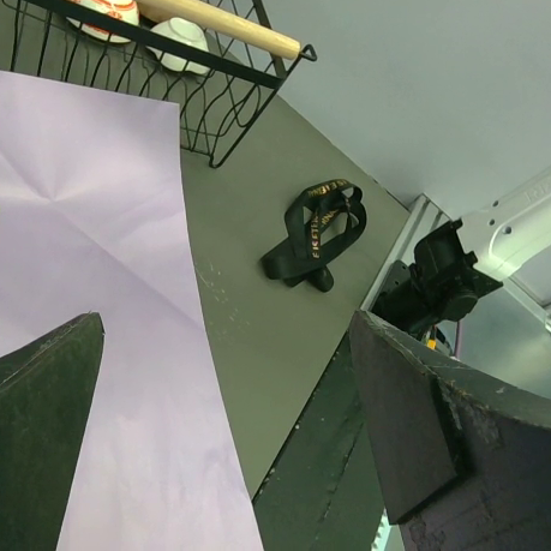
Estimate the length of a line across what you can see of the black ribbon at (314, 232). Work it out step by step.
True size ≈ 9.5 cm
Opposite edges: (284, 217), (346, 249)
Apparent size = √((346 − 284)² + (249 − 217)²) = 70 px
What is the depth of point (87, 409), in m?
0.135
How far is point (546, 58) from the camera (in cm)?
62.8
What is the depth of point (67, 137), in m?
0.470
